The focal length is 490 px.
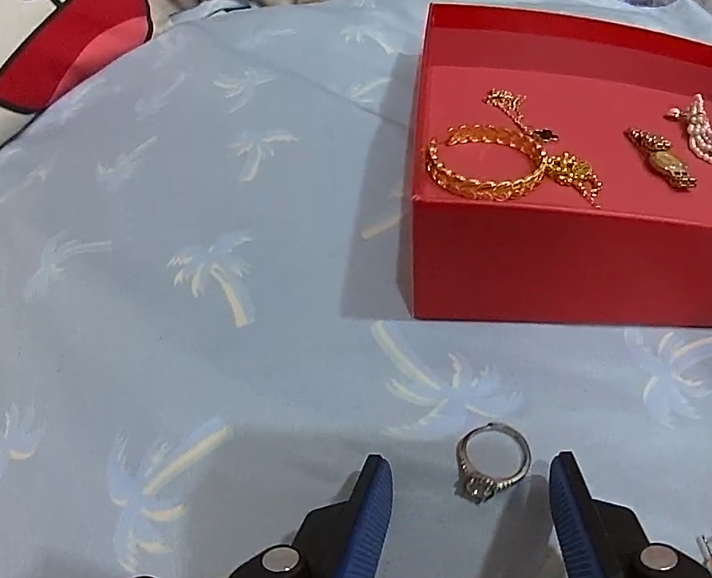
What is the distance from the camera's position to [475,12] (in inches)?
11.36

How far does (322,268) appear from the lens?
7.33 inches

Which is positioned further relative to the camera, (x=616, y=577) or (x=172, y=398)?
(x=172, y=398)

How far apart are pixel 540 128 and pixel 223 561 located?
25.5cm

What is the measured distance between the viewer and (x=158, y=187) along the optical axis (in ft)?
0.79

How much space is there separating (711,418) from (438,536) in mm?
97

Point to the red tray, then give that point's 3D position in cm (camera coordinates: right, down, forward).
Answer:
(628, 275), at (8.4, -0.6, 13.6)

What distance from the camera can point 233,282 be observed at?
7.29 inches

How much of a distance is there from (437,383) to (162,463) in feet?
0.29

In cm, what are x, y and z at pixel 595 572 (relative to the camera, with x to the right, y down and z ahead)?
(3.9, 4.8, 6.6)

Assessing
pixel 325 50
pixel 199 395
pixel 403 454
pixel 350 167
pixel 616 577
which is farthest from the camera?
pixel 325 50

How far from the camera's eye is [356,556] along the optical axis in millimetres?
82

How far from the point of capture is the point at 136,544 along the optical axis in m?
0.12

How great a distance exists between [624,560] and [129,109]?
0.38 m

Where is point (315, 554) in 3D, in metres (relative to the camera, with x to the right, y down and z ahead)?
(-0.009, 0.048, 0.081)

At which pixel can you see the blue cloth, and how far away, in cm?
(69,299), 18.9 cm

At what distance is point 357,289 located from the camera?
177 mm

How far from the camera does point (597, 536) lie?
0.07 metres

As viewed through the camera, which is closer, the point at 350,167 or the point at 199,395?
the point at 199,395
